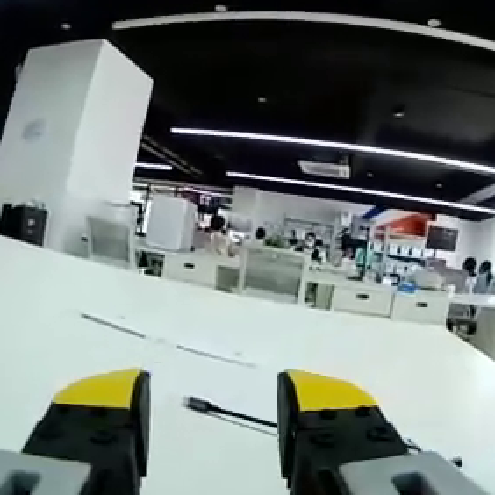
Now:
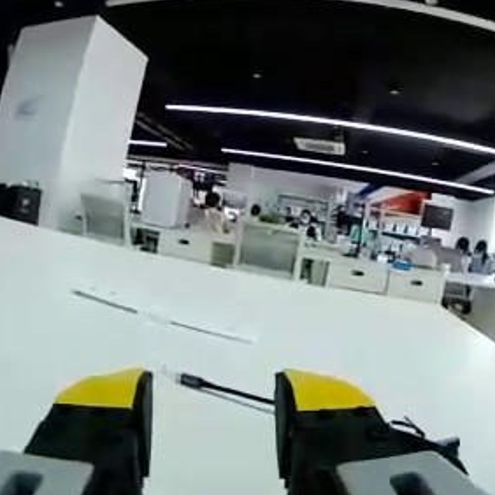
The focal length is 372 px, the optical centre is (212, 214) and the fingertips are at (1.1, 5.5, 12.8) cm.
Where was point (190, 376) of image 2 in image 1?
[197, 400]
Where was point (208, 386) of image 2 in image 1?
[215, 409]
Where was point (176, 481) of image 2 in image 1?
out of view
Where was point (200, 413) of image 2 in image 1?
[206, 435]
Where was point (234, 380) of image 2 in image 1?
[239, 403]
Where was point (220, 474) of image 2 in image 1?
[224, 493]
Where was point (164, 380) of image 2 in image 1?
[170, 401]
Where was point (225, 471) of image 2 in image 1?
[227, 487]
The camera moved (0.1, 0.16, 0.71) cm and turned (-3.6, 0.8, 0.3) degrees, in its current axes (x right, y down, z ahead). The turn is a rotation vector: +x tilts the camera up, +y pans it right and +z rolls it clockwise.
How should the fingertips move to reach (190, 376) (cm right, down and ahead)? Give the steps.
Same point in image 1: (197, 400)
Lens distortion: too large to triangulate
Estimated depth ≈ 32.8 cm
Right of the camera ≈ -2.1 cm
Down from the camera ≈ 15.4 cm
From the fingertips = (right, down, depth) - fingertips = (-2.1, 15.4, 32.8) - (1.1, 5.5, 12.8) = (-3.2, 9.9, 20.0) cm
Is that point where the fingertips would close? no
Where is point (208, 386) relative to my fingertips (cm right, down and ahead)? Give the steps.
Same point in image 1: (215, 409)
Lens distortion: too large to triangulate
Estimated depth ≈ 31.8 cm
Right of the camera ≈ -0.4 cm
Down from the camera ≈ 16.0 cm
From the fingertips = (right, down, depth) - fingertips = (-0.4, 16.0, 31.8) - (1.1, 5.5, 12.8) = (-1.5, 10.5, 19.0) cm
Is that point where the fingertips would close? no
